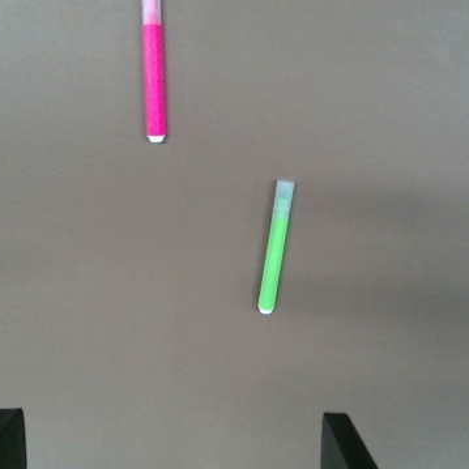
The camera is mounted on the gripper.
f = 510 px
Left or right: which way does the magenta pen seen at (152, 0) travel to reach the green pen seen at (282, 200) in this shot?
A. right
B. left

A

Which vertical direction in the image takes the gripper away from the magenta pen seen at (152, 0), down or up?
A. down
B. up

A

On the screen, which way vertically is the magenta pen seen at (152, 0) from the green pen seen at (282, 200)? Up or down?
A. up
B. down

A

